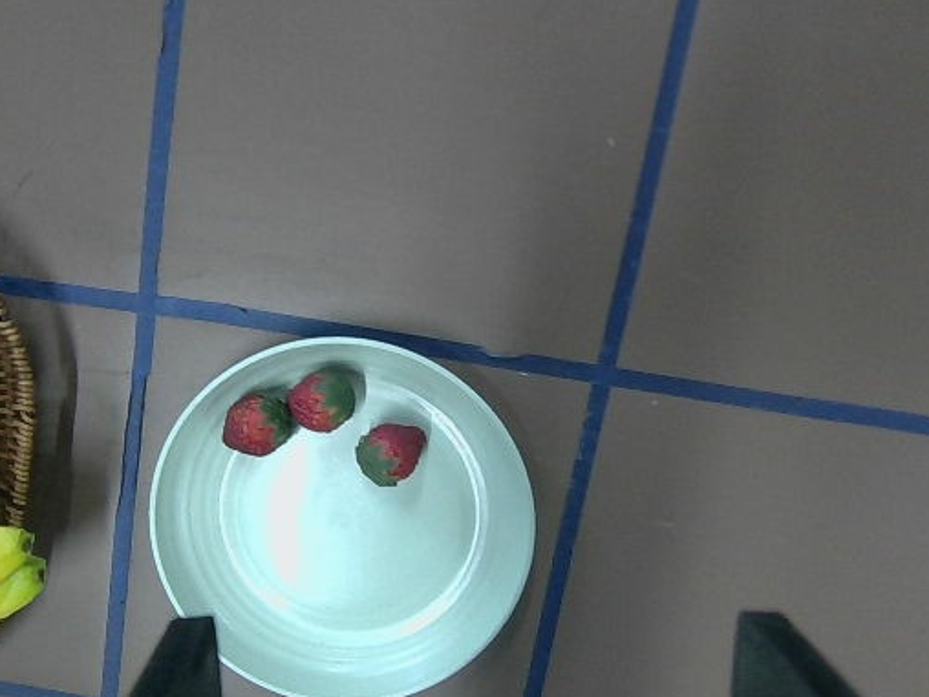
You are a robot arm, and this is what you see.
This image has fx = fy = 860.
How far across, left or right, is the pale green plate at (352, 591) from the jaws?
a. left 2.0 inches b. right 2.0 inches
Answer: a.
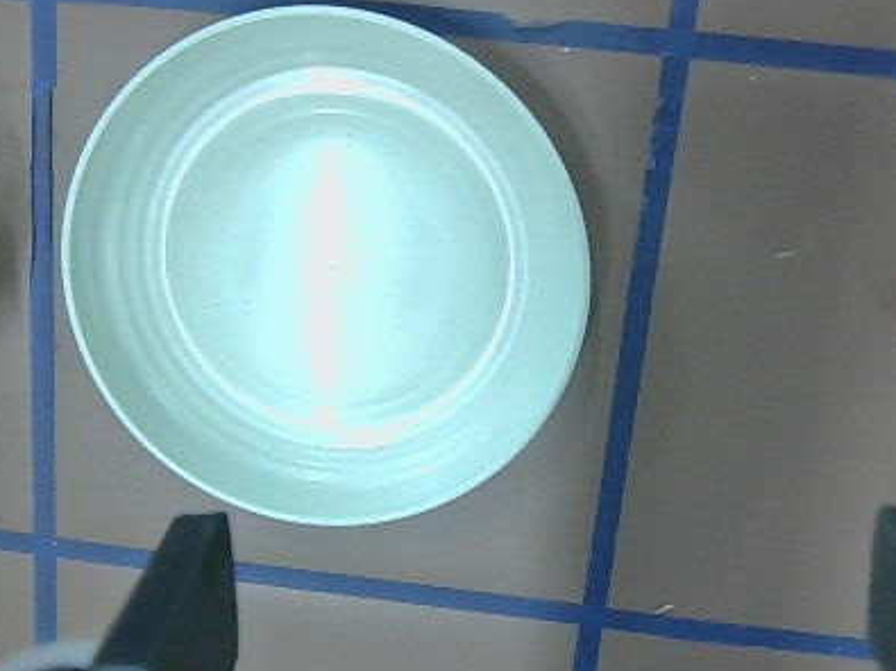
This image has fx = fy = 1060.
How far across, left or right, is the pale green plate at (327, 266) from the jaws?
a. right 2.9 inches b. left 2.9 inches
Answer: b.
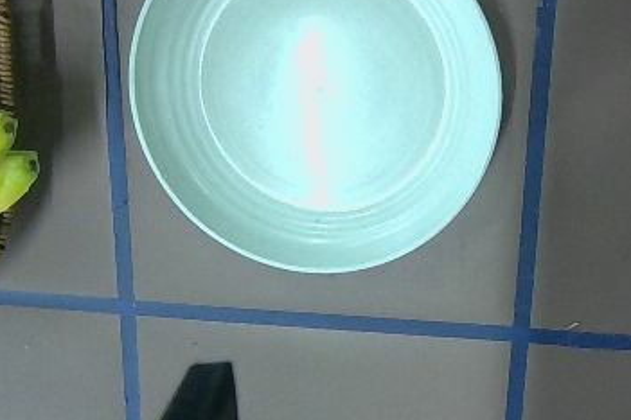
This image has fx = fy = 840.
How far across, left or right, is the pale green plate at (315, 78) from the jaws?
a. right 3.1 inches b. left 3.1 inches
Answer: b.
